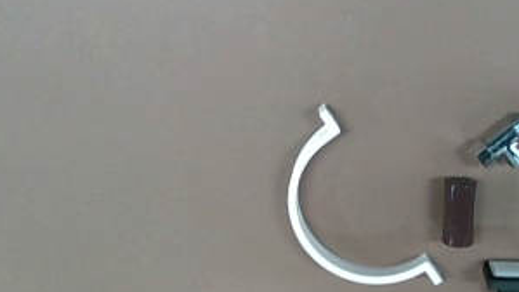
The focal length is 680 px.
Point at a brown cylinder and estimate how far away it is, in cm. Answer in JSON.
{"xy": [457, 186], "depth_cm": 61.1}
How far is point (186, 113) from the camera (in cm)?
63.8
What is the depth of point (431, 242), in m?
0.649
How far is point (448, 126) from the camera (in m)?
0.627
